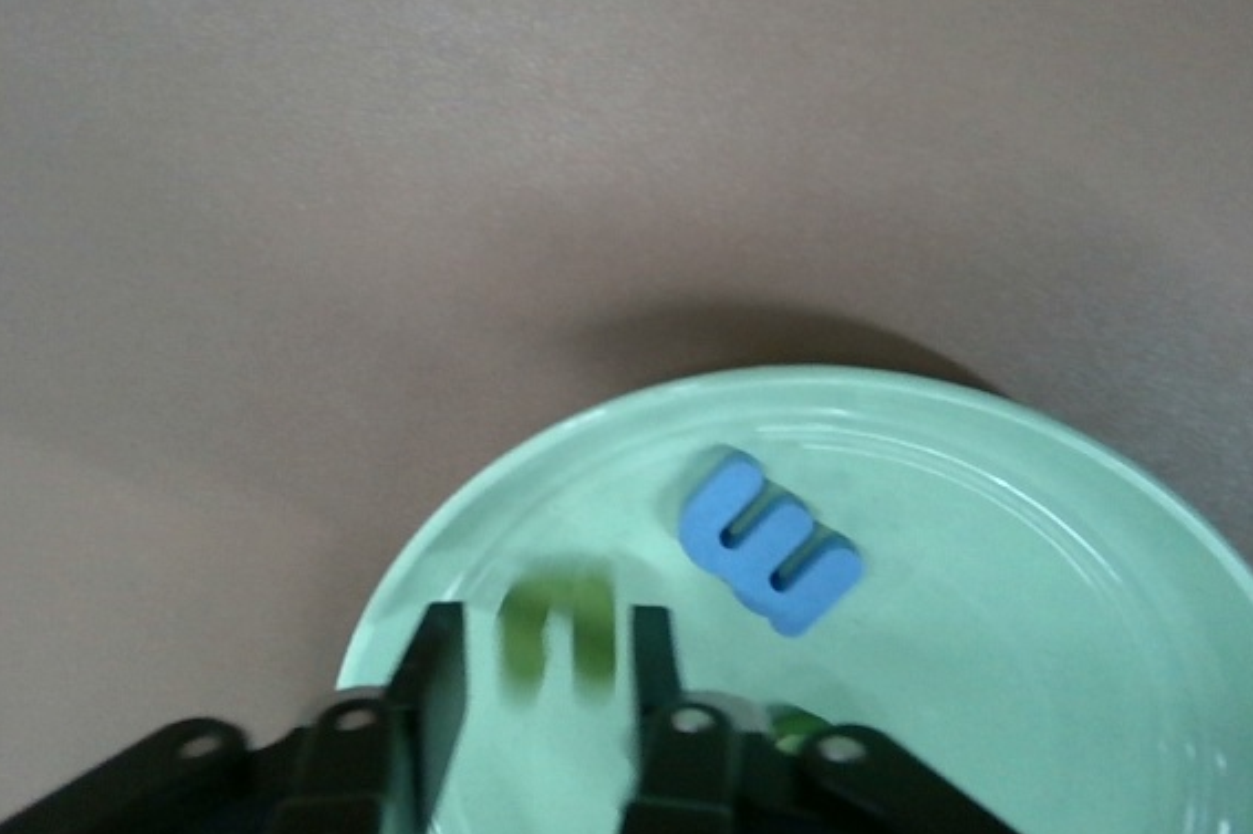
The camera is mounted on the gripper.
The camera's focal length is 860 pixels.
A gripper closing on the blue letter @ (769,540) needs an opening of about 2 cm.
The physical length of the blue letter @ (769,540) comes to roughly 4 cm.
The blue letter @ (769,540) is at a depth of 18 cm.
